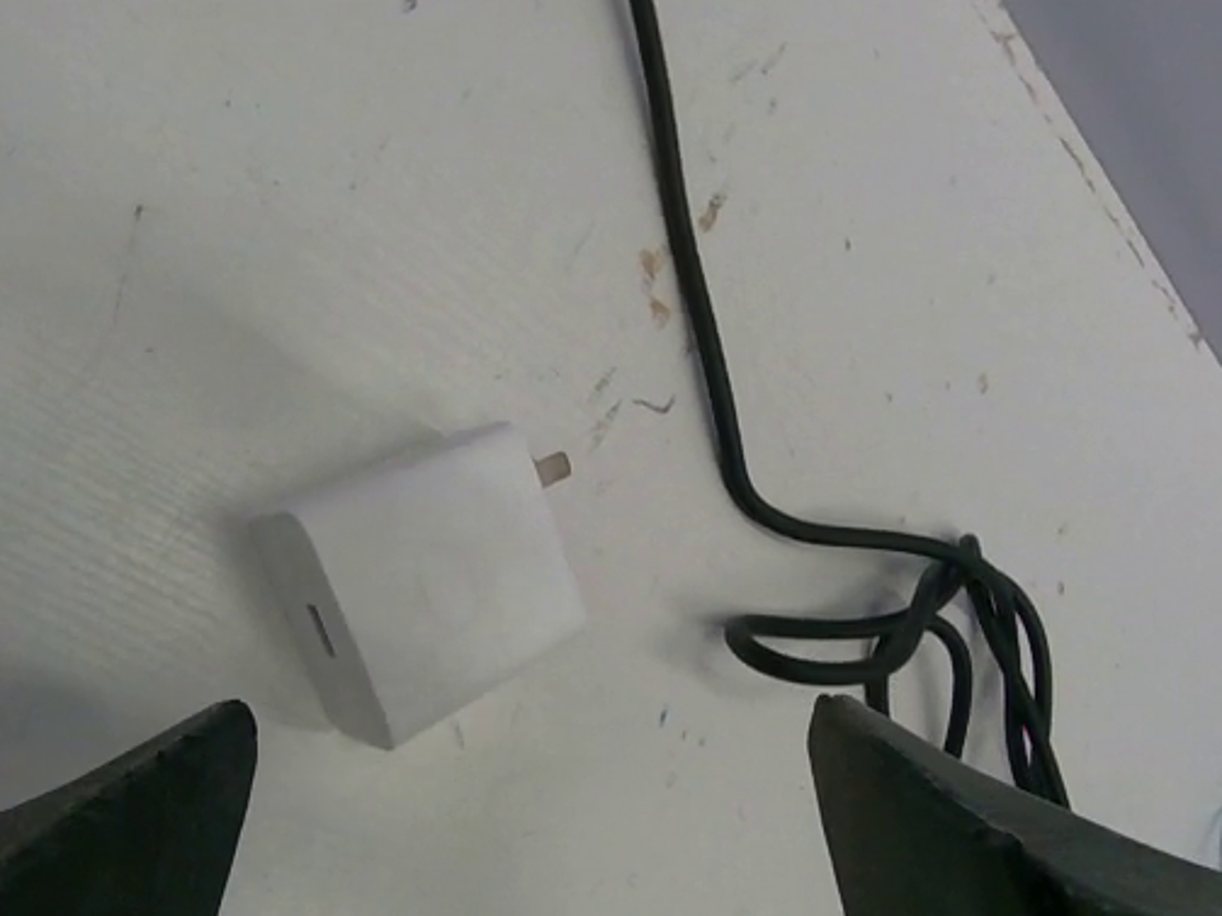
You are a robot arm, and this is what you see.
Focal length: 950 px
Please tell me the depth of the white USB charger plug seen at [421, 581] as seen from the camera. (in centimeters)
19.7 centimeters
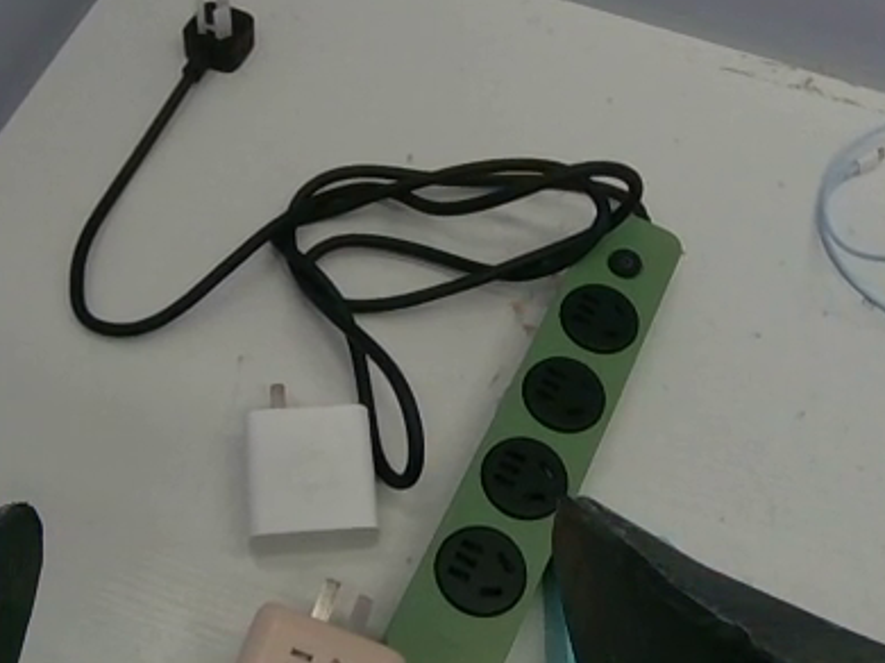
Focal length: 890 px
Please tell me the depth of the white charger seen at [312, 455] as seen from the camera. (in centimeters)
36.9 centimeters
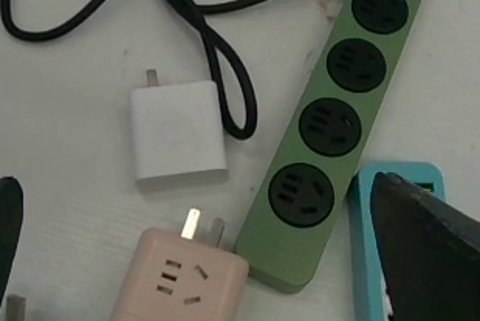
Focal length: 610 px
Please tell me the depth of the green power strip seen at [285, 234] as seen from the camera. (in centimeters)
32.7 centimeters
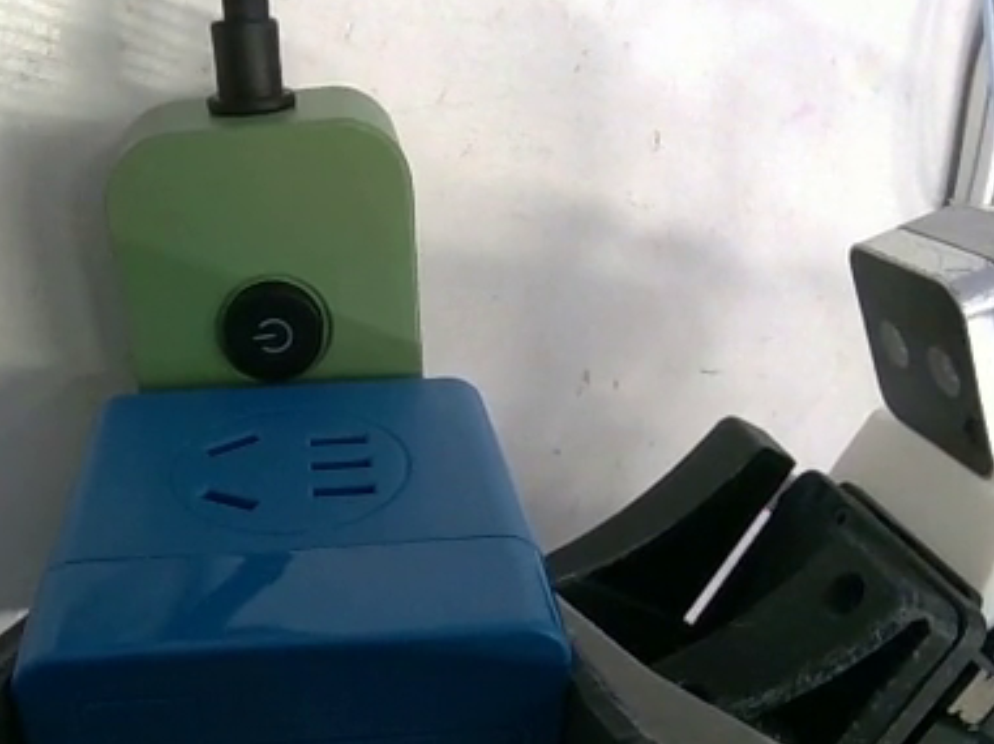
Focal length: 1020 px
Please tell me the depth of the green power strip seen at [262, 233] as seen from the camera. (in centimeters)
15.0 centimeters
